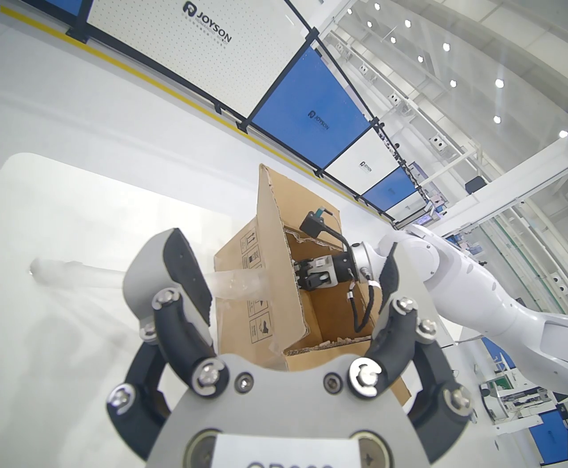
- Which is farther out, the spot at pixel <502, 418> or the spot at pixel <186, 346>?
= spot at pixel <502, 418>
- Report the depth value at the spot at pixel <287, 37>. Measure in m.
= 1.77
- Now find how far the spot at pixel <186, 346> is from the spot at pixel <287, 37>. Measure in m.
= 2.44
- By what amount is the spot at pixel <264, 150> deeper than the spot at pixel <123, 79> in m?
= 1.02
